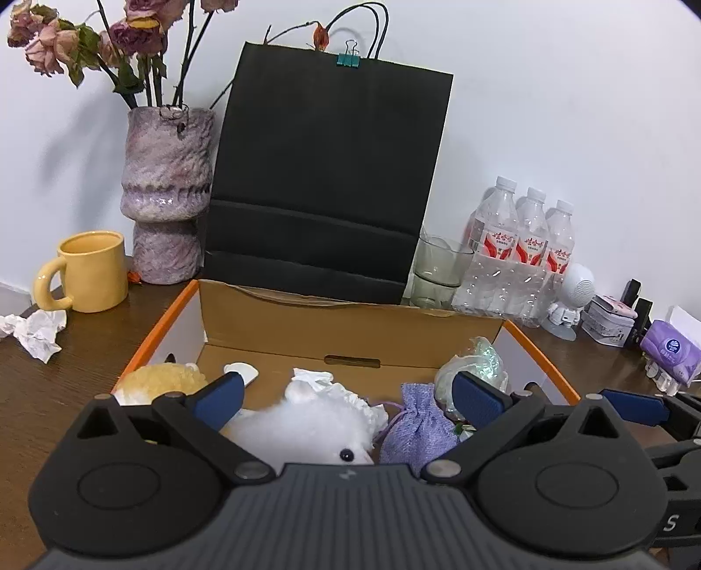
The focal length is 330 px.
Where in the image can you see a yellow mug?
(90, 272)

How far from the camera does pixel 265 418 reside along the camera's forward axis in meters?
0.136

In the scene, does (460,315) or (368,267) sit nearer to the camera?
(460,315)

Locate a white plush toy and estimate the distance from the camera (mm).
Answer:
(307, 425), 135 mm

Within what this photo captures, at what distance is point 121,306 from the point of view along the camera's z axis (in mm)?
337

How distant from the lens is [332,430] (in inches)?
5.37

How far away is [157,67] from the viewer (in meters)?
0.260

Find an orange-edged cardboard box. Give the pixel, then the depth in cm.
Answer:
[351, 322], 31.5 cm

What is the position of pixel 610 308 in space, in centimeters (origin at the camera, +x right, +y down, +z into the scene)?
(51.2, 3.0, 48.8)

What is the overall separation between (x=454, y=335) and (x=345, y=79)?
0.311 m

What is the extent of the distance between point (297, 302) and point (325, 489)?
0.822ft

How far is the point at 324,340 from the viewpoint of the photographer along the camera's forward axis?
1.052ft

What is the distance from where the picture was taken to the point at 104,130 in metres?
0.399

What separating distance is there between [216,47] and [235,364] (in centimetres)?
45.4

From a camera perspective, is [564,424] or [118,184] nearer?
[564,424]

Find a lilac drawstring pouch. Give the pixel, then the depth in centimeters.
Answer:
(419,423), 23.0 centimeters

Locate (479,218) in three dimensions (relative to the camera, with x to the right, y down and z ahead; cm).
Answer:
(19.8, -11.4, 45.9)

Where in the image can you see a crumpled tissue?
[313,377]

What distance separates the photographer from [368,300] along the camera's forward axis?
408 mm

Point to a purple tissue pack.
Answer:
(670, 351)

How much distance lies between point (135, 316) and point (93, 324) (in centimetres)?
5.5

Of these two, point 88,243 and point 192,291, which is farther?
point 88,243

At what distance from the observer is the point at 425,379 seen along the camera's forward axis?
0.329 metres
